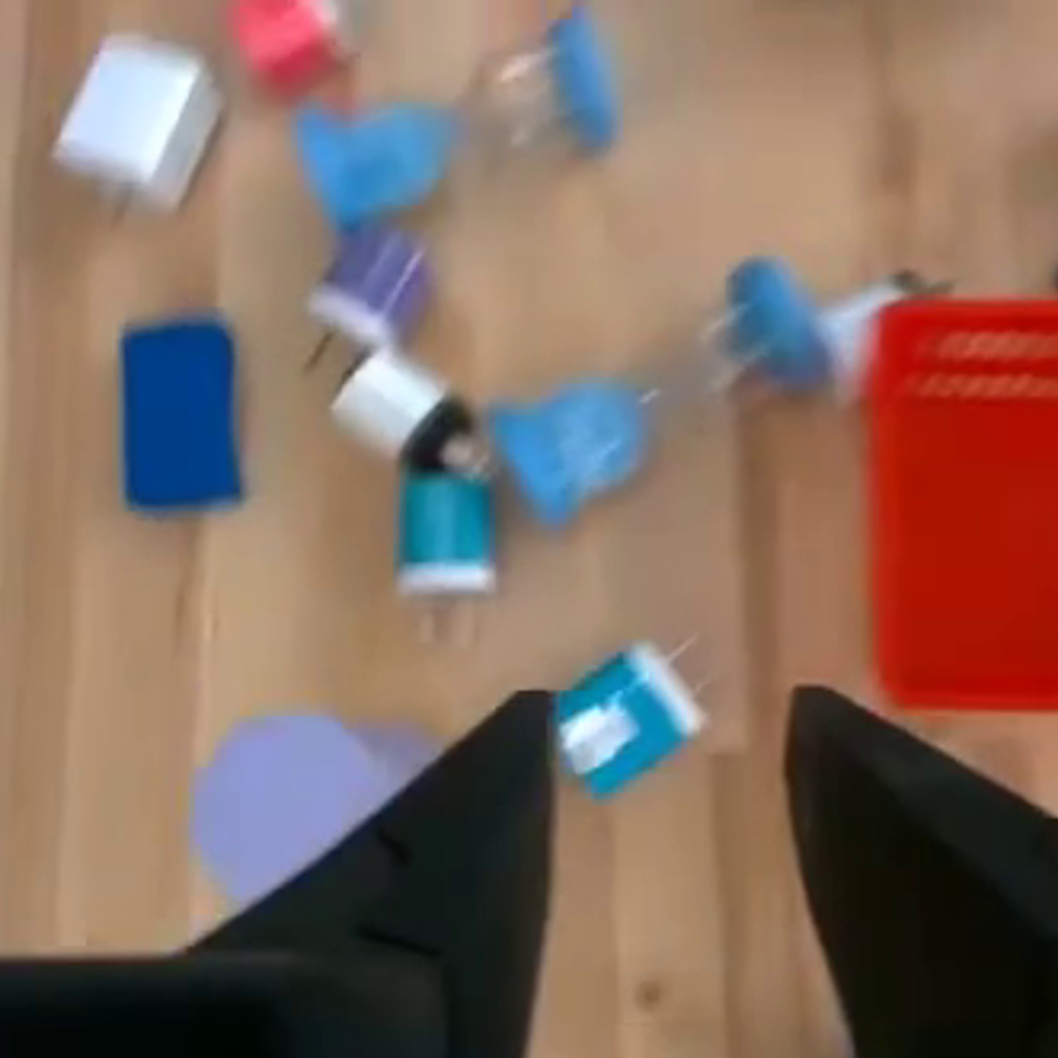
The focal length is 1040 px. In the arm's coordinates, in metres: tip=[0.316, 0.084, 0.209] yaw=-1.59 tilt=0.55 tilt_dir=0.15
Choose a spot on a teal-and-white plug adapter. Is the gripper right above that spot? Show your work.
Teal-and-white plug adapter: pixel (624, 717)
Going straight down, the gripper lands at: (696, 755)
Gap right in the picture ≈ -0.020 m
Gap up in the picture ≈ 0.011 m
Picture right, in the arm's axes = (cos(yaw), sin(yaw)) = (cos(-1.59), sin(-1.59)) = (-0.019, -1.000)
Picture up, in the arm's axes = (-sin(yaw), cos(yaw)) = (1.000, -0.019)
Move = gap right × picture right + gap up × picture up = -0.020 × (-0.019, -1.000) + 0.011 × (1.000, -0.019) = (0.011, 0.020) m
New position = tip + move = (0.316, 0.084) + (0.011, 0.020) = (0.327, 0.104) m
Length of the move = √(0.011² + 0.020²) = 0.023 m
Lined up (within 0.02 m)? 0.023 ≥ 0.02, so no
